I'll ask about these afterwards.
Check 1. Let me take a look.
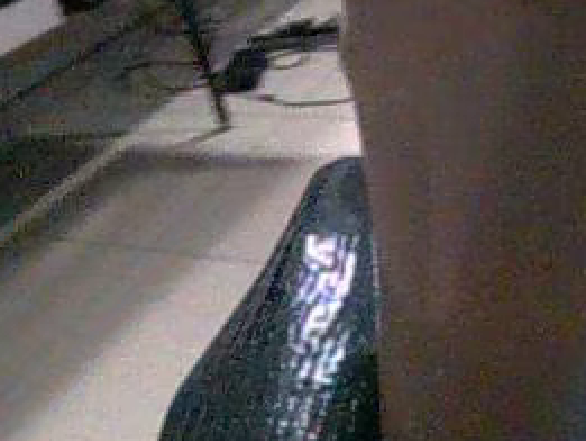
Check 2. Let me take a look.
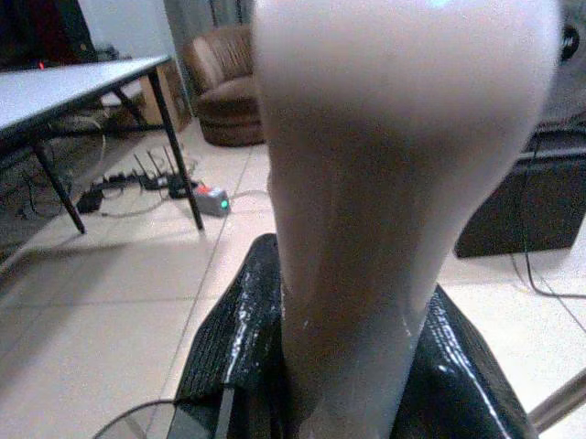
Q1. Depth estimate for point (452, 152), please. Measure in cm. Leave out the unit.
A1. 4.9

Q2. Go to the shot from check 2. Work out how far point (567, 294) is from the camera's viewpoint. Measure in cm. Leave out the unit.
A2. 98.5

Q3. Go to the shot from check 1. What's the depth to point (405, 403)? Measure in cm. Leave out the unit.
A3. 6.0

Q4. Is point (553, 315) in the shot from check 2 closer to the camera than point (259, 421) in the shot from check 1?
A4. no

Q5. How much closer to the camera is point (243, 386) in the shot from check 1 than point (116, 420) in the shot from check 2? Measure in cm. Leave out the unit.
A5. 52.5

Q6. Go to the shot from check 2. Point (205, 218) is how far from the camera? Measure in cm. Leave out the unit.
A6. 150.5

